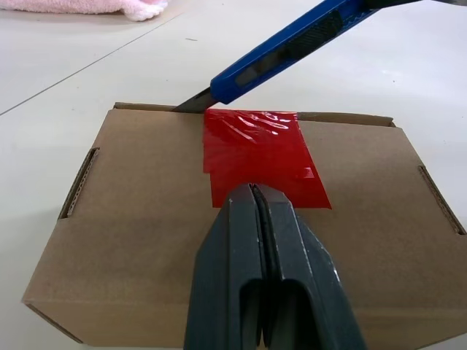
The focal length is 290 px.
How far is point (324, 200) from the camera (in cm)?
10.8
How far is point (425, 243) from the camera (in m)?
0.098
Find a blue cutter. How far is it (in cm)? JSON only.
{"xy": [292, 47], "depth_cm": 11.2}
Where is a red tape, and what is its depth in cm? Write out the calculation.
Location: (259, 156)
Endpoints: (203, 158), (311, 159)
Size in the image = √((311 − 203)² + (159 − 158)²) = 108 px
True size ≈ 4.6 cm
Depth = focal length × true size ÷ size in the image = 290 × 4.6 ÷ 108 = 12.4 cm
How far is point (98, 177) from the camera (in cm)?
11.0
